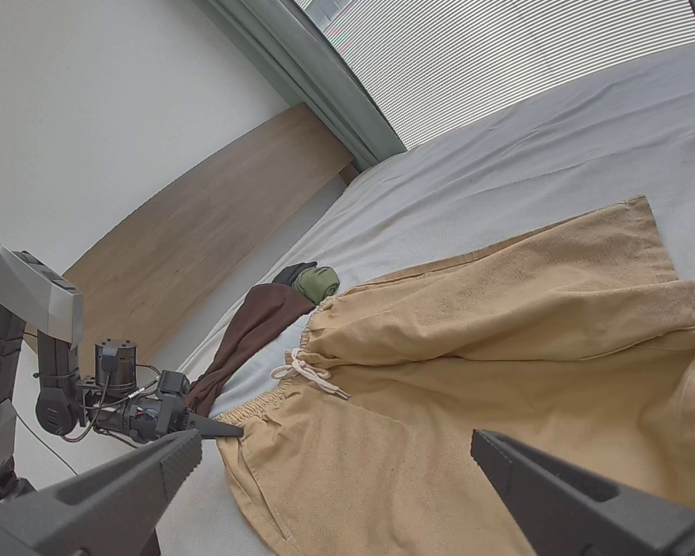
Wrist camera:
For this image, determine the depth of point x=232, y=184. Use cm. Answer: In this image, the depth of point x=232, y=184 is roughly 105.3 centimeters.
depth check: point x=257, y=28 beyond point x=523, y=272? Answer: yes
camera to point x=138, y=254 distance pls
Use cm. Answer: The distance between the lens and point x=138, y=254 is 82.5 centimeters.
I'd like the distance from the camera to point x=209, y=457. Use cm. Answer: From where the picture was taken, point x=209, y=457 is about 38.4 centimeters away.
Which is farther from the spot the photo was taken from, point x=241, y=101 or point x=535, y=305? Answer: Between point x=241, y=101 and point x=535, y=305, the one lying at greater depth is point x=241, y=101.
What's the length of the vector from point x=257, y=28 to point x=535, y=305 (cm)? Answer: The segment joining point x=257, y=28 and point x=535, y=305 has a length of 154.8 centimeters.
Please estimate how far point x=241, y=101 lies from point x=523, y=272. Use cm. Answer: Between point x=241, y=101 and point x=523, y=272, the distance is 140.3 centimeters.
